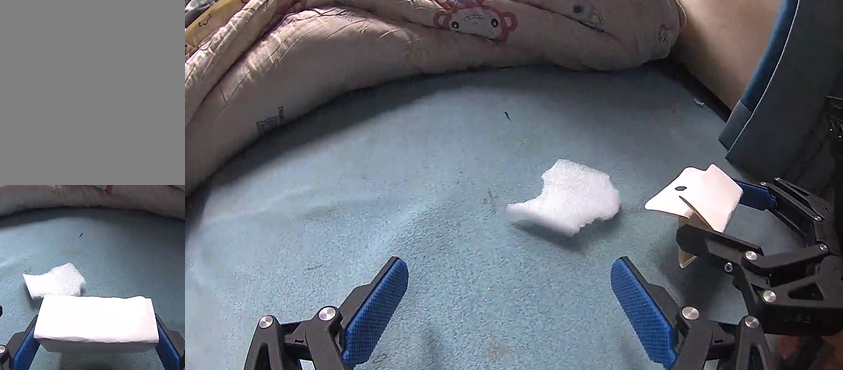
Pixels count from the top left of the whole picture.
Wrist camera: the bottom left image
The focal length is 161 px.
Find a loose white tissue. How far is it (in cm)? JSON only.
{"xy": [55, 285], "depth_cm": 18.7}
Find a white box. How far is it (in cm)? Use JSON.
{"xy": [95, 323], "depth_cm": 9.8}
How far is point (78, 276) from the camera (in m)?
0.204
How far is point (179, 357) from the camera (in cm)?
6.8
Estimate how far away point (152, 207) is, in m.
0.306
